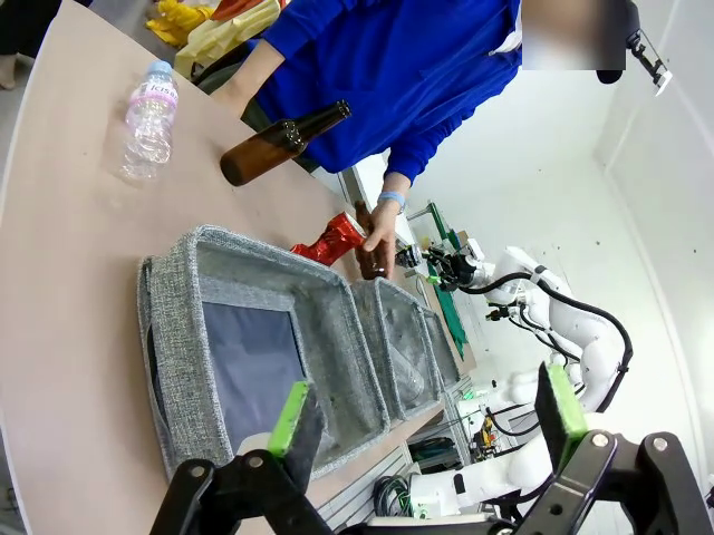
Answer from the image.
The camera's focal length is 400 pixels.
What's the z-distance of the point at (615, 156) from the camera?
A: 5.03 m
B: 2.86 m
B: 2.86 m
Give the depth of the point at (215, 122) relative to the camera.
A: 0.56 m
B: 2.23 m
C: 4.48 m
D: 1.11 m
A: 0.56 m
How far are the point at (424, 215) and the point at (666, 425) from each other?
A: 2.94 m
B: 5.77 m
A: 2.94 m
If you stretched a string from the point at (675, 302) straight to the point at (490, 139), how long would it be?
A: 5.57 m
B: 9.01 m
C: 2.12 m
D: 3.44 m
C: 2.12 m
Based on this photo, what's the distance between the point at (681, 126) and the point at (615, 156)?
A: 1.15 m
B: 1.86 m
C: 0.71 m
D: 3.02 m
A: 1.15 m
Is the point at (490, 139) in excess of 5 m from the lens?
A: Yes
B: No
B: No
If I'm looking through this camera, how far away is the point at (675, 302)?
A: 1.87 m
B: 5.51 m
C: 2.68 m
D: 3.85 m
C: 2.68 m
